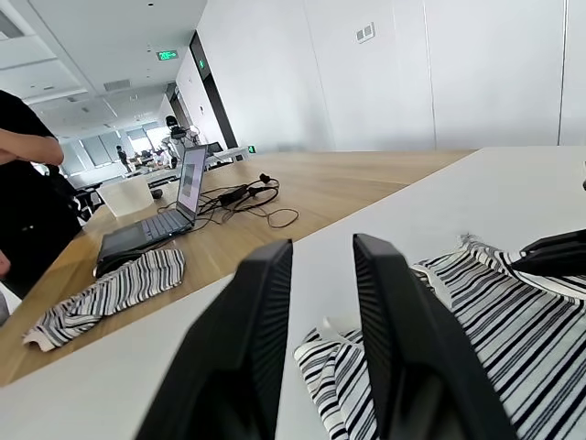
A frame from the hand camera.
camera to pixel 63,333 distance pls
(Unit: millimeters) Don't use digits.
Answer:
four hundred sixty-two millimetres
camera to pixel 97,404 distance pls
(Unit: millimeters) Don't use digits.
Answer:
three hundred fourteen millimetres
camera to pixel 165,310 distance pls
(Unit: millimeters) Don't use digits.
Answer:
four hundred forty-nine millimetres
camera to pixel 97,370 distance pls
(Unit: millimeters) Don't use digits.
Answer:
three hundred sixty-five millimetres
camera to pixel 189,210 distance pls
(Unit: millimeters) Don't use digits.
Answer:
nine hundred twenty-six millimetres
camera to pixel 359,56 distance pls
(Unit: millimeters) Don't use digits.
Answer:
one thousand three hundred forty-one millimetres
